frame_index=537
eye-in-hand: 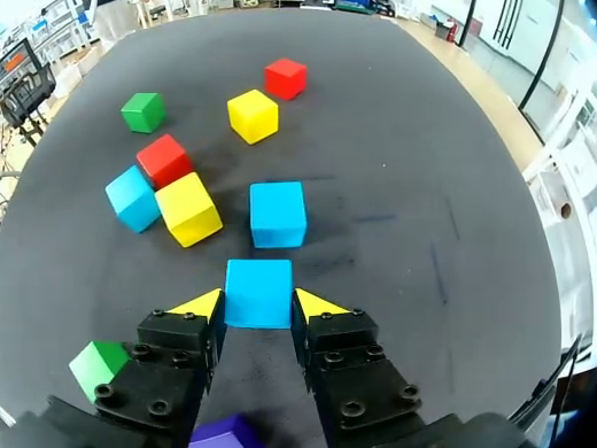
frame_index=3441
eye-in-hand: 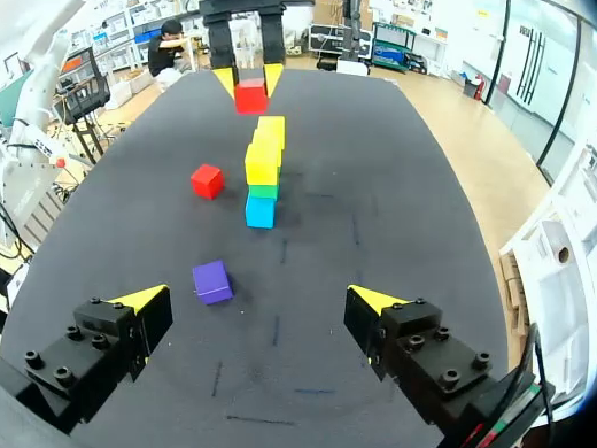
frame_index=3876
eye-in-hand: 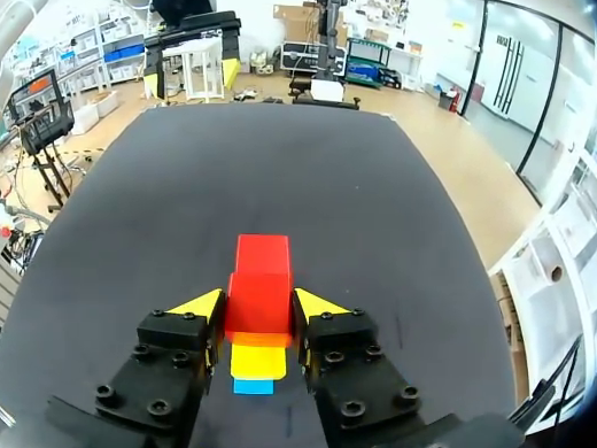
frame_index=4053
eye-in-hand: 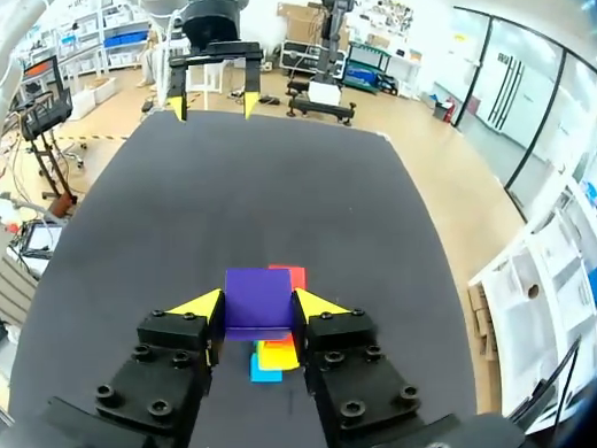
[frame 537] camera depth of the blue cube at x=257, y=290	10.4 centimetres.
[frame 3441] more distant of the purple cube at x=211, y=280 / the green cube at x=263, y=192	The green cube.
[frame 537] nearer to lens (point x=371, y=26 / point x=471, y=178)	Point x=471, y=178.
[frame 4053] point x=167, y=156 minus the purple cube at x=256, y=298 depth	32.9 centimetres.
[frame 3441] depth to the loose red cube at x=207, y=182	28.2 centimetres.
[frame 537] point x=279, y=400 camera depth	11.3 centimetres.
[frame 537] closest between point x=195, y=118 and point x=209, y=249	Point x=209, y=249.
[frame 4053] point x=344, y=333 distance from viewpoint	7.1 centimetres.
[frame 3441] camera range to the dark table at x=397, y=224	29.1 centimetres.
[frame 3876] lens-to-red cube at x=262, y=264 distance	11.8 centimetres.
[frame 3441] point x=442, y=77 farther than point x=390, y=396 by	313.2 centimetres.
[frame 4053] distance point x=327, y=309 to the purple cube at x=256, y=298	3.1 centimetres.
